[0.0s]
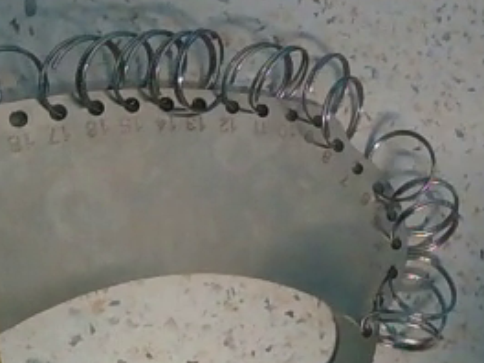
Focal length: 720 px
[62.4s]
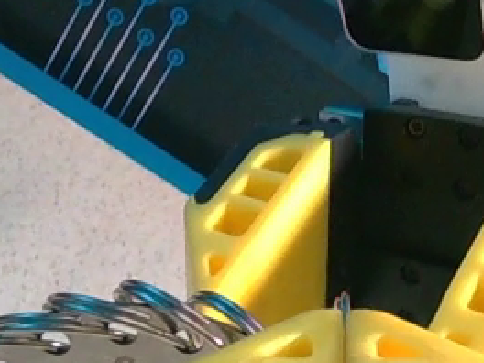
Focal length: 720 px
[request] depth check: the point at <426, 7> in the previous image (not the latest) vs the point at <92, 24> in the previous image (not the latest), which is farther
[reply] point at <426, 7> in the previous image (not the latest)
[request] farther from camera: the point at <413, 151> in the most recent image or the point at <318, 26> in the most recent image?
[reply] point at <318, 26> in the most recent image
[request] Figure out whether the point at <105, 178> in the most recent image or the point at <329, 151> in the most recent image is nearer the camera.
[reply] point at <329, 151> in the most recent image
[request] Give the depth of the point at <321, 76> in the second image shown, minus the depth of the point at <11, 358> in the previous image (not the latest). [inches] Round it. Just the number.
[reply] 21
